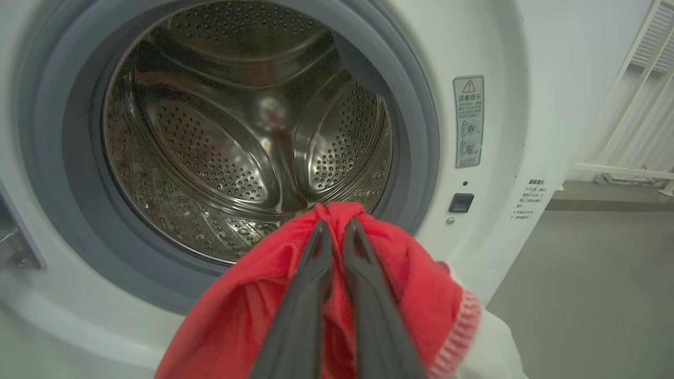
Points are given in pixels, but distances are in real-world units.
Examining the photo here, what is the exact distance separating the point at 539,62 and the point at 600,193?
1871 millimetres

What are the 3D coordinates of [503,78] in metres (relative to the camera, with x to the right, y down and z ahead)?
(0.135, -0.103, 0.203)

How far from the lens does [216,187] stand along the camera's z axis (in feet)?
1.985

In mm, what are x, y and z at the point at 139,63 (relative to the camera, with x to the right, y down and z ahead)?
(-357, -255, 443)

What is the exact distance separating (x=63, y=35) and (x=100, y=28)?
0.023 meters

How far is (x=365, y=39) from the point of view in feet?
0.570

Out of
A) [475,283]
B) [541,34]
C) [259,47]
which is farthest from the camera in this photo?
[259,47]

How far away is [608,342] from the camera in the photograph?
0.683 metres

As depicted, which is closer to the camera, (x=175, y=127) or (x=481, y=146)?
(x=481, y=146)

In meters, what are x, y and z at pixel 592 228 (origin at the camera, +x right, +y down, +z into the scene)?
(1.328, 0.124, 1.272)

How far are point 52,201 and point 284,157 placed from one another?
1.366 feet

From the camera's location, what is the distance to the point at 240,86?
0.496 metres

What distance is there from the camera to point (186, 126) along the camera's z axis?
52.8 cm

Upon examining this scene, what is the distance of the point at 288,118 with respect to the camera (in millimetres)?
538

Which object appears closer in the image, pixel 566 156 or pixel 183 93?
pixel 566 156

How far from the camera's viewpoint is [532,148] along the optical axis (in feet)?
0.746

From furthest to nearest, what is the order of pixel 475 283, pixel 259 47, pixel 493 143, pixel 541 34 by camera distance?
pixel 259 47
pixel 475 283
pixel 493 143
pixel 541 34

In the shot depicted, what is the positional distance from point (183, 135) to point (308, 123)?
0.883 feet

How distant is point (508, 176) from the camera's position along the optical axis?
245 millimetres

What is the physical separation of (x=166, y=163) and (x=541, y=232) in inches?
58.99

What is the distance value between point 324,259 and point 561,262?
1312 millimetres

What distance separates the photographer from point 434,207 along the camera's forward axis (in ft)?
0.874
